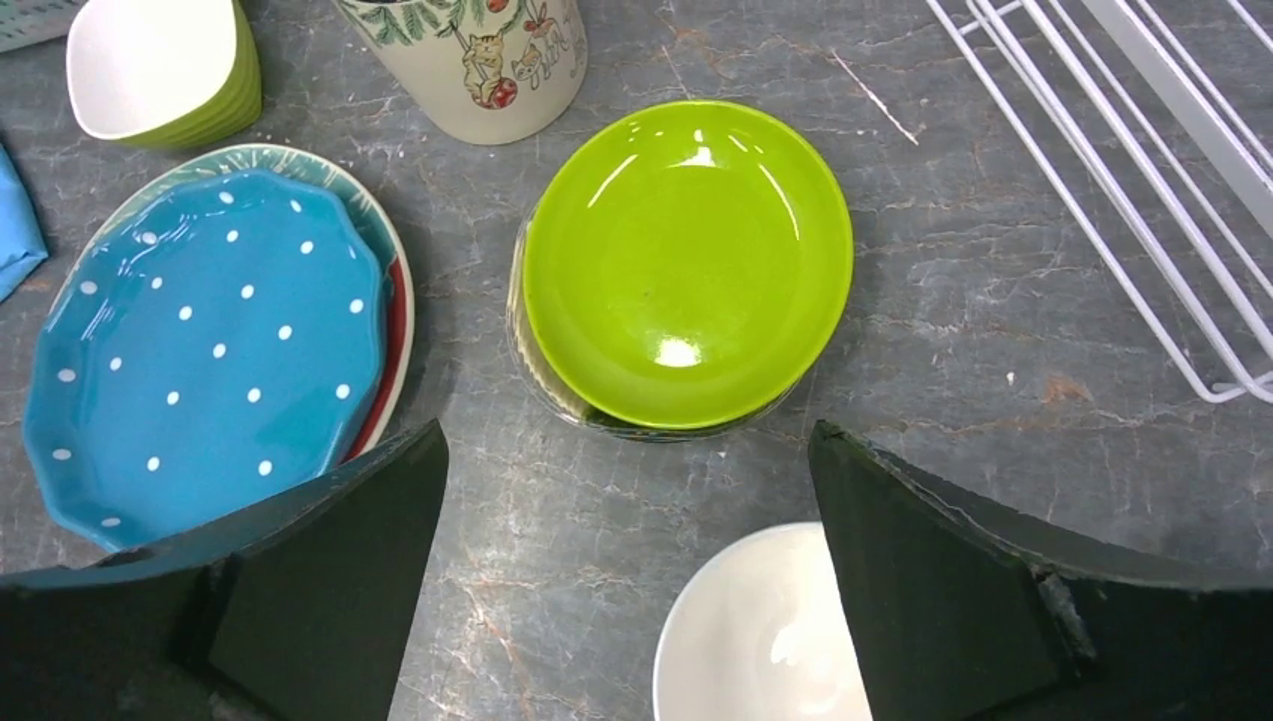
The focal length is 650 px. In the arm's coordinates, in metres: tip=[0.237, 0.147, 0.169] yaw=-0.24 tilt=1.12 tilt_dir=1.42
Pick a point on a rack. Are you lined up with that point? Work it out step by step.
Rack: pixel (1204, 244)
Where the gripper would land if lowered vertically: (688, 475)
Error right in the image ≈ 0.232 m
Error up in the image ≈ 0.100 m
Image right, in the arm's axes = (cos(yaw), sin(yaw)) = (cos(-0.24), sin(-0.24)) = (0.971, -0.238)
Image up, in the arm's axes = (-sin(yaw), cos(yaw)) = (0.238, 0.971)
Move = error right × image right + error up × image up = 0.232 × (0.971, -0.238) + 0.100 × (0.238, 0.971) = (0.249, 0.042) m
Target = tip + move = (0.237, 0.147) + (0.249, 0.042) = (0.486, 0.189) m
Distance to move = √(0.249² + 0.042²) = 0.253 m
Lined up (within 0.02 m)? 0.253 ≥ 0.02, so no
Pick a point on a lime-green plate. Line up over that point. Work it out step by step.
Lime-green plate: pixel (691, 233)
Where the gripper would land if lowered vertically: (688, 475)
Error right in the image ≈ 0.005 m
Error up in the image ≈ 0.111 m
Image right, in the arm's axes = (cos(yaw), sin(yaw)) = (cos(-0.24), sin(-0.24)) = (0.971, -0.238)
Image up, in the arm's axes = (-sin(yaw), cos(yaw)) = (0.238, 0.971)
Move = error right × image right + error up × image up = 0.005 × (0.971, -0.238) + 0.111 × (0.238, 0.971) = (0.031, 0.107) m
Target = tip + move = (0.237, 0.147) + (0.031, 0.107) = (0.268, 0.254) m
Distance to move = √(0.031² + 0.107²) = 0.111 m
Already lined up (within 0.02 m)? 0.111 ≥ 0.02, so no
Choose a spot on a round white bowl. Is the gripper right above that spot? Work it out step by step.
Round white bowl: pixel (754, 660)
Where the gripper would land if lowered vertically: (688, 475)
Error right in the image ≈ 0.028 m
Error up in the image ≈ -0.077 m
Image right, in the arm's axes = (cos(yaw), sin(yaw)) = (cos(-0.24), sin(-0.24)) = (0.971, -0.238)
Image up, in the arm's axes = (-sin(yaw), cos(yaw)) = (0.238, 0.971)
Move = error right × image right + error up × image up = 0.028 × (0.971, -0.238) + (-0.077) × (0.238, 0.971) = (0.009, -0.081) m
Target = tip + move = (0.237, 0.147) + (0.009, -0.081) = (0.246, 0.066) m
Distance to move = √(0.009² + (-0.081)²) = 0.081 m
Lined up (within 0.02 m)? 0.081 ≥ 0.02, so no
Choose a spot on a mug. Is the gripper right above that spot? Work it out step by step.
Mug: pixel (484, 56)
Where the gripper would land if lowered vertically: (688, 475)
Error right in the image ≈ -0.082 m
Error up in the image ≈ 0.180 m
Image right, in the arm's axes = (cos(yaw), sin(yaw)) = (cos(-0.24), sin(-0.24)) = (0.971, -0.238)
Image up, in the arm's axes = (-sin(yaw), cos(yaw)) = (0.238, 0.971)
Move = error right × image right + error up × image up = -0.082 × (0.971, -0.238) + 0.180 × (0.238, 0.971) = (-0.037, 0.194) m
Target = tip + move = (0.237, 0.147) + (-0.037, 0.194) = (0.200, 0.341) m
Distance to move = √((-0.037)² + 0.194²) = 0.197 m
Lined up (within 0.02 m)? 0.197 ≥ 0.02, so no
